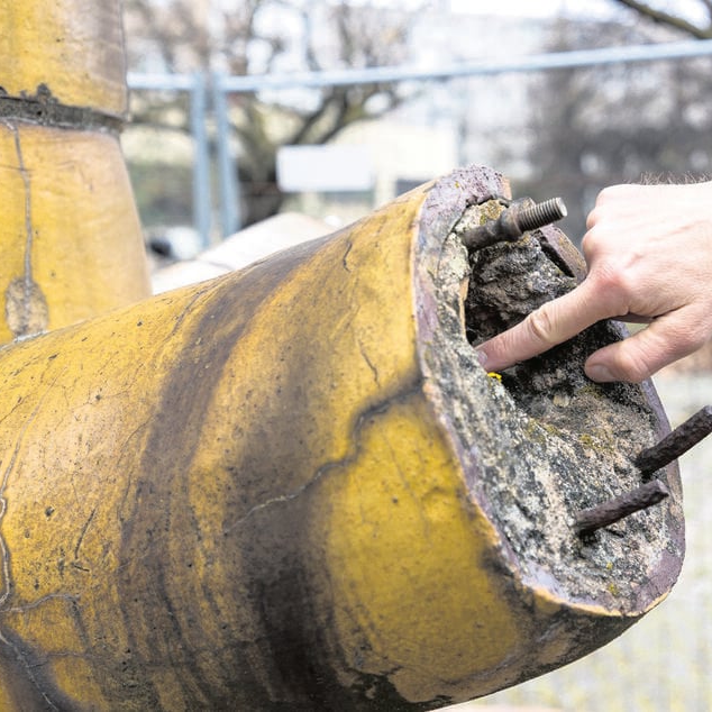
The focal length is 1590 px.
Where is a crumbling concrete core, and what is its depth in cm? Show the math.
Location: (553, 426)
Opposite edges: (465, 213), (630, 611)
Apparent span = sqrt((630 - 465)^2 + (611 - 213)^2) = 431 px
Actual span ≈ 21.8 cm
Distance = focal length * actual span / apparent span = 1590 * 21.8 / 431 = 80.4 cm
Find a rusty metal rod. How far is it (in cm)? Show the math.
Location: (514, 222)
Opposite edges: (463, 243), (563, 203)
Apparent span = sqrt((563 - 463)^2 + (243 - 203)^2) = 108 px
Actual span ≈ 5.3 cm
Distance = focal length * actual span / apparent span = 1590 * 5.3 / 108 = 78.0 cm
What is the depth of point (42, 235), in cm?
106.3
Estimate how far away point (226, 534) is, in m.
0.75
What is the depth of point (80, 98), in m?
1.08
